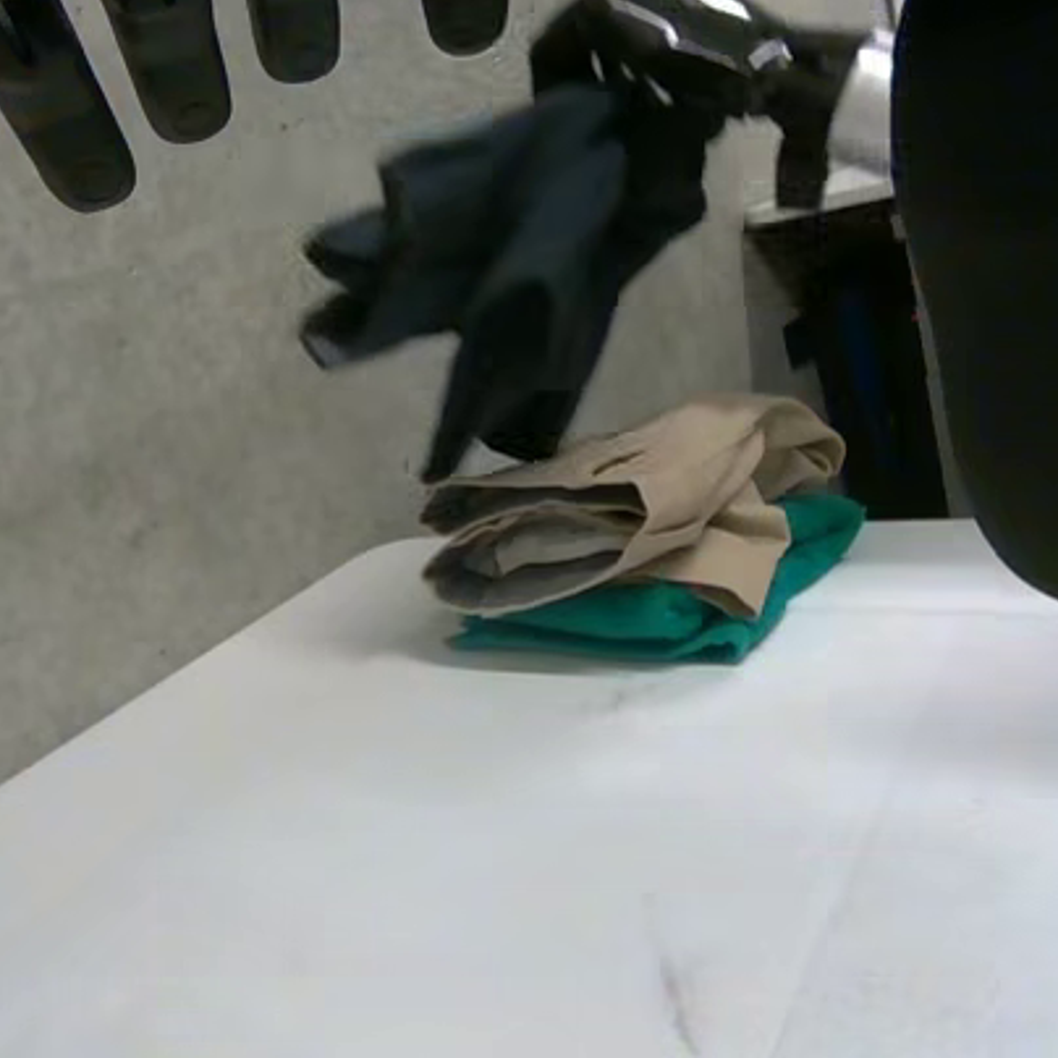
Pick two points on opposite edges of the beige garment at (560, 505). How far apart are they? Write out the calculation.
Real size ≈ 20.2 cm
Endpoints: (428, 505), (771, 505)
Size in the image = 771 - 428 = 343 px
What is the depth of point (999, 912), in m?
0.347
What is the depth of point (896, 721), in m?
0.467
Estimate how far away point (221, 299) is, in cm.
84.6
